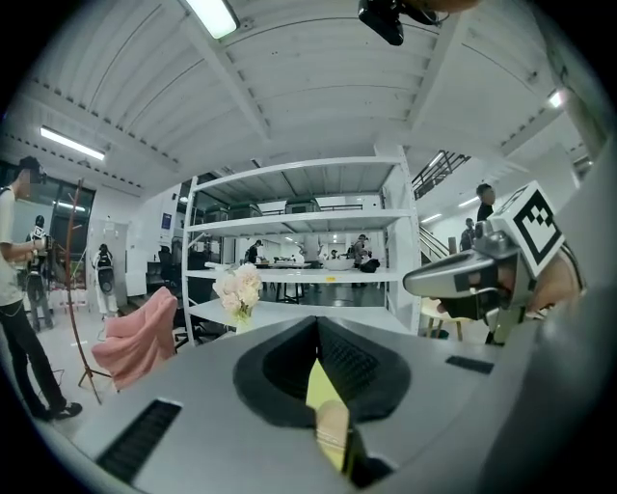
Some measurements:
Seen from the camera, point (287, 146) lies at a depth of 171.0 centimeters.
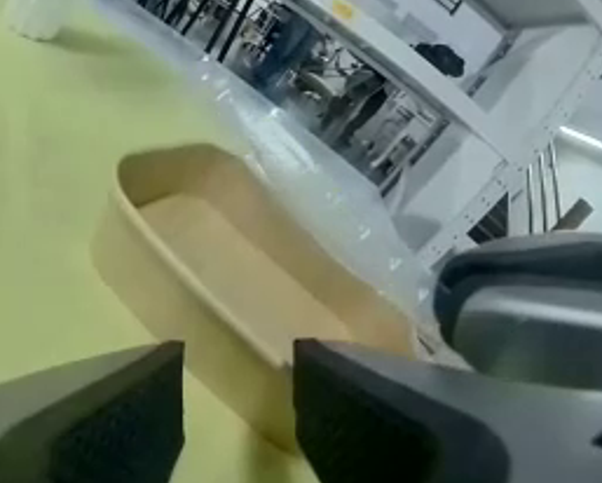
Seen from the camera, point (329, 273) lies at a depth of 23.0 centimeters.
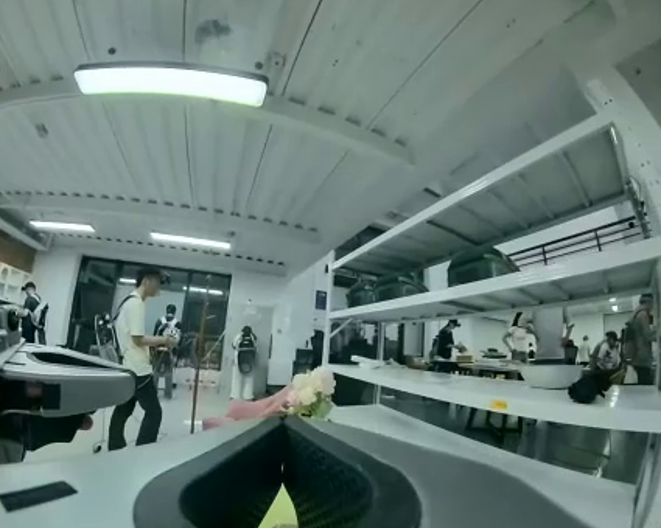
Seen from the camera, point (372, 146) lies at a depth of 184.2 centimeters.
